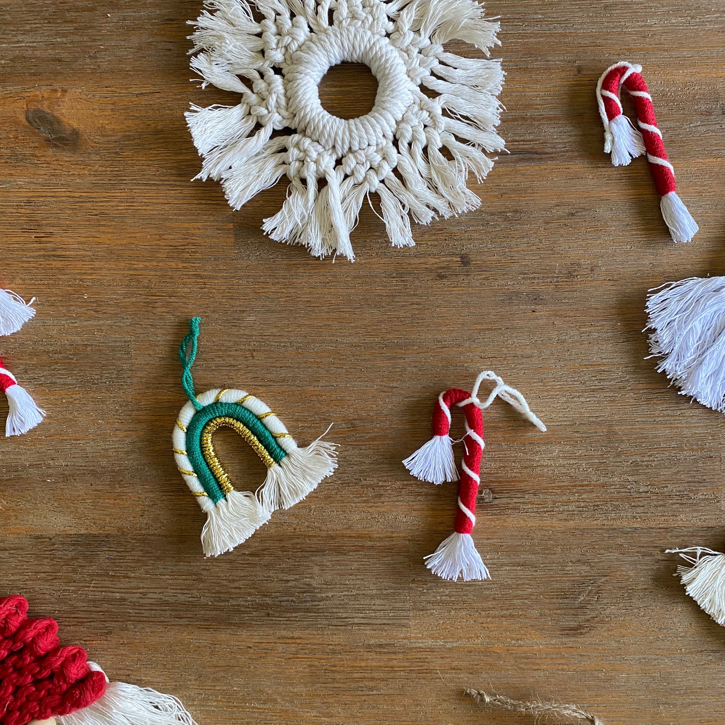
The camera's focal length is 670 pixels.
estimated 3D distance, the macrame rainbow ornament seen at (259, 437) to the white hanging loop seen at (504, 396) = 107 millimeters
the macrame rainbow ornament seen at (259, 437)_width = 61 millimeters
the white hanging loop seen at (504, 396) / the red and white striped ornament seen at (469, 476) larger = The red and white striped ornament
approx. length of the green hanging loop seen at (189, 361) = 40 millimeters
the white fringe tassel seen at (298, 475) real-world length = 41 millimeters
